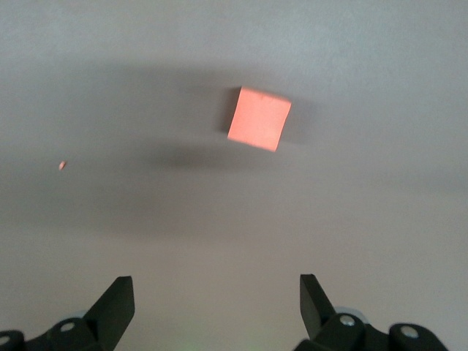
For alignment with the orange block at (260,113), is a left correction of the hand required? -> nope
